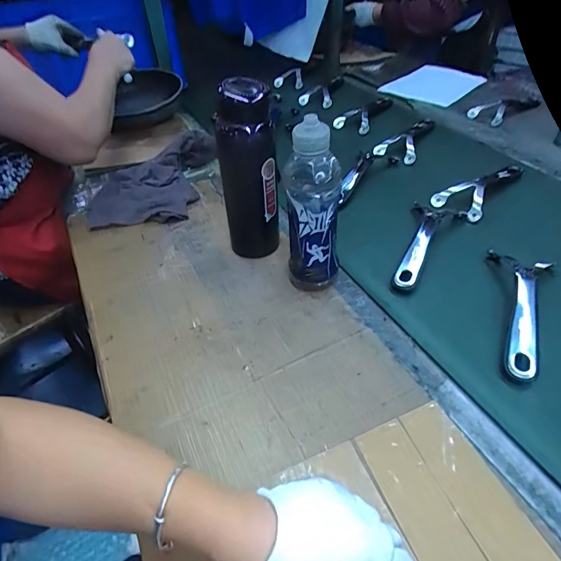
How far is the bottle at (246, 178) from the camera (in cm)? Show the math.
Opposite edges: (239, 76), (255, 258)
Physical span ≈ 25.2 cm
Span in the image = √((255 − 239)² + (258 − 76)²) = 183 px
Focal length ≈ 400 px
Distance from the camera = focal length × physical span / span in the image = 400 × 25.2 / 183 = 55.1 cm
